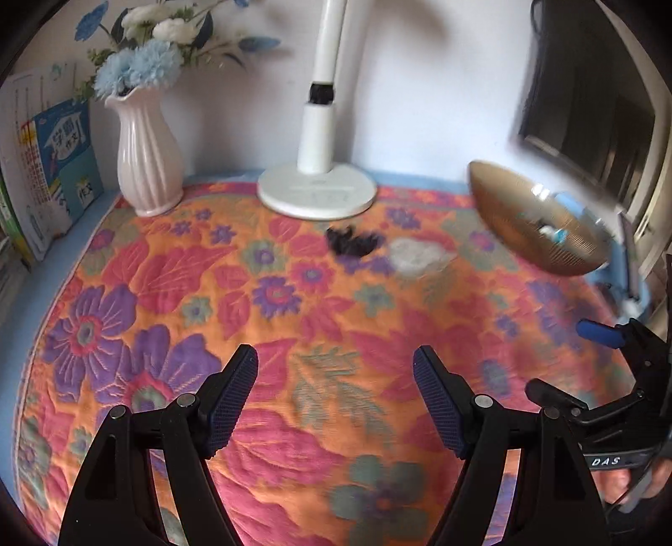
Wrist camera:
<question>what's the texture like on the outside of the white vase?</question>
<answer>vertical ridges</answer>
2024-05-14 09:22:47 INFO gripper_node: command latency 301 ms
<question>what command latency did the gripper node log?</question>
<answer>the gripper node logged a command latency of 301 ms.</answer>
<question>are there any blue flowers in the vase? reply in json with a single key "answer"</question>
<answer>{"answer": "yes"}</answer>
<question>I want the one farther from the camera, the point at (x=307, y=272) or the floral cloth at (x=294, y=319).</question>
<answer>point at (x=307, y=272)</answer>
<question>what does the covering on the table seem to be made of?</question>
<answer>fabric</answer>
